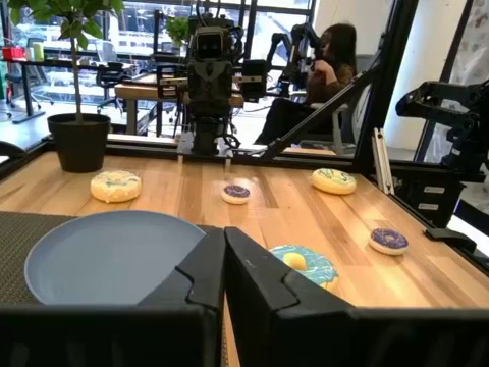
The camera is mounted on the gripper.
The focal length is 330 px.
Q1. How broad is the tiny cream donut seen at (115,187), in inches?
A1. 3.2 inches

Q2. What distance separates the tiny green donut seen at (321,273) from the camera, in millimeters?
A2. 346 millimeters

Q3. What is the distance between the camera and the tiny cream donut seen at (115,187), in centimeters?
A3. 53.3 centimeters

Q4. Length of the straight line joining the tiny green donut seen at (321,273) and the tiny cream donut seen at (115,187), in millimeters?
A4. 334 millimeters

